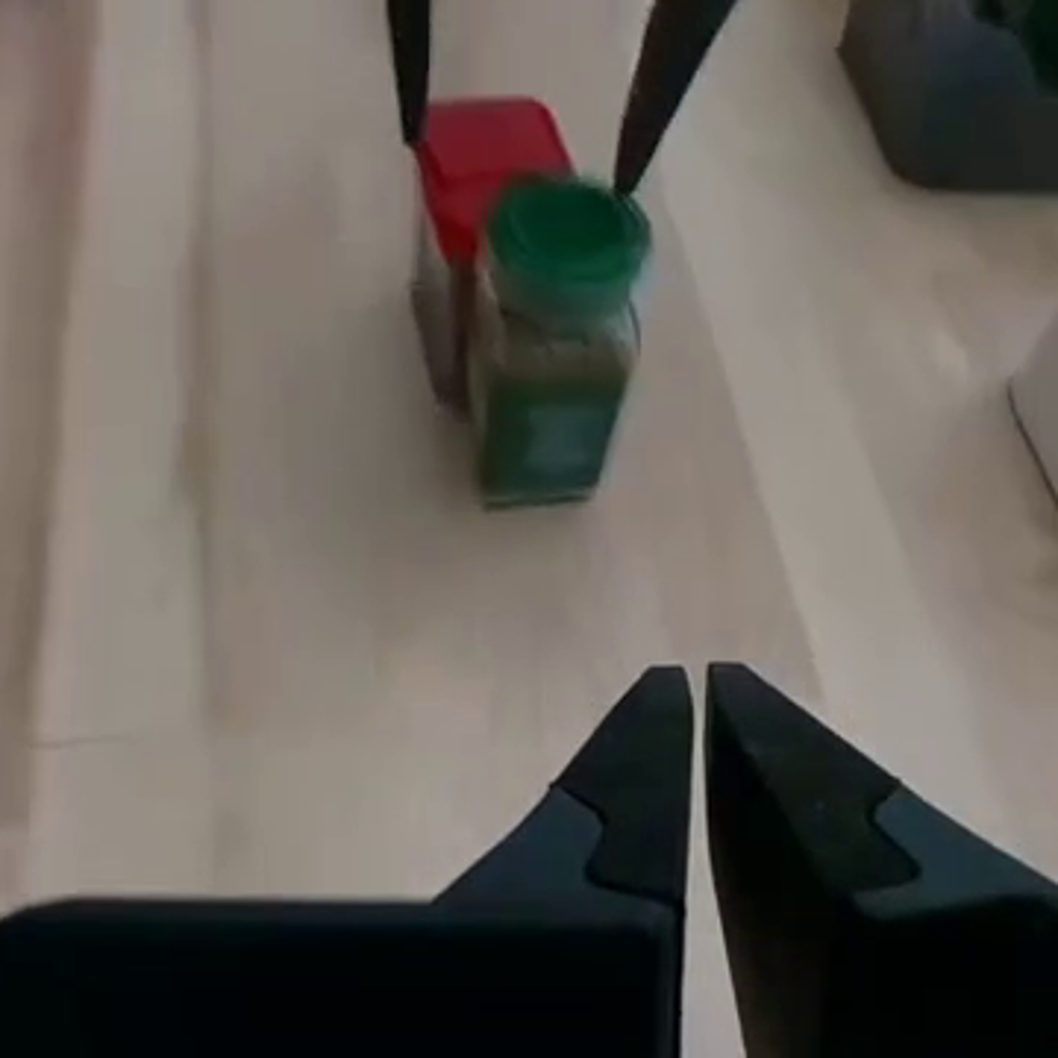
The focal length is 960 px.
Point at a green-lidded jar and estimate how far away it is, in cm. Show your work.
Location: (571, 233)
Edge pixels: (474, 333), (637, 355)
Size in pixels = √((637 - 474)² + (355 - 333)²) = 164 px
Actual size ≈ 4.6 cm
Distance from the camera = focal length × actual size / size in pixels = 960 × 4.6 / 164 = 26.9 cm
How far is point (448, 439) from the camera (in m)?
0.336
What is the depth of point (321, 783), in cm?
27.2
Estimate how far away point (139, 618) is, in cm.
28.6
